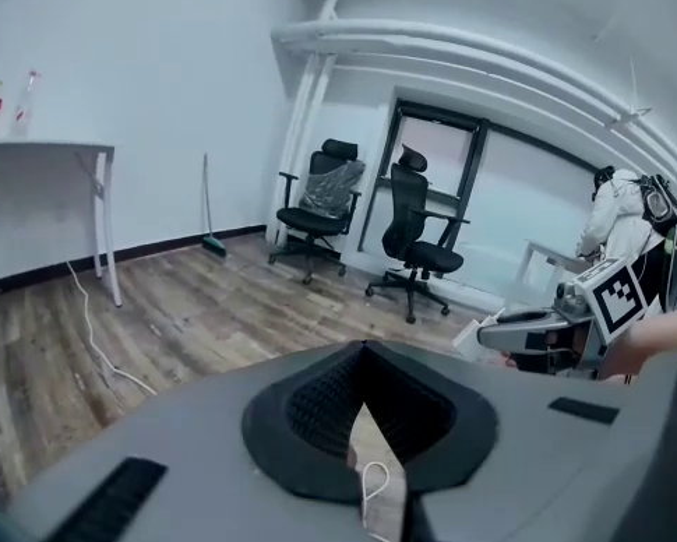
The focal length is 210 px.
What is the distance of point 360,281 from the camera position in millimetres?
1895

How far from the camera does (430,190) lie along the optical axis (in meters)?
1.97

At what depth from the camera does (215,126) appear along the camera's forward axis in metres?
1.37

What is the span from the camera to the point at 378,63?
1470 mm

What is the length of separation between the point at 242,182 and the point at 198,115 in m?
0.78

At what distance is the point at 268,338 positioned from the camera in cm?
103.7

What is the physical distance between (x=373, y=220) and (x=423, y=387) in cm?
234.8

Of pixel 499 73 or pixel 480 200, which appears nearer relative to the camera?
pixel 499 73

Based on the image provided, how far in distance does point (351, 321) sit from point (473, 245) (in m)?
1.65

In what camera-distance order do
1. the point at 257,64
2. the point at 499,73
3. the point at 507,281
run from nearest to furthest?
the point at 499,73 < the point at 257,64 < the point at 507,281

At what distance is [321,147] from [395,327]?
1.73 metres

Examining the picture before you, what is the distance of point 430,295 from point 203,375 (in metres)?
1.56

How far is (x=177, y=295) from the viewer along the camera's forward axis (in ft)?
3.60

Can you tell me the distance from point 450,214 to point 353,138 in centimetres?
129.2

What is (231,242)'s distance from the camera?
1.99m

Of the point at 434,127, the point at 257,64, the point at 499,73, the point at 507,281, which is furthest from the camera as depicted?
the point at 507,281

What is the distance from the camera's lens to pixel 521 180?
1620 mm

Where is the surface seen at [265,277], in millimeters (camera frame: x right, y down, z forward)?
(-546, 54, 1575)

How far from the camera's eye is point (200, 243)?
5.759 feet

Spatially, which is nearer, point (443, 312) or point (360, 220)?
point (443, 312)

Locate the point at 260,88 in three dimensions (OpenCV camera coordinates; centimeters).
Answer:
(-80.3, -169.3, 152.3)

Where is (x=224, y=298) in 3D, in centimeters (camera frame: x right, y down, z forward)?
(-68.6, 17.5, 121.7)

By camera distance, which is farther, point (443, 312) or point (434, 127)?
point (434, 127)
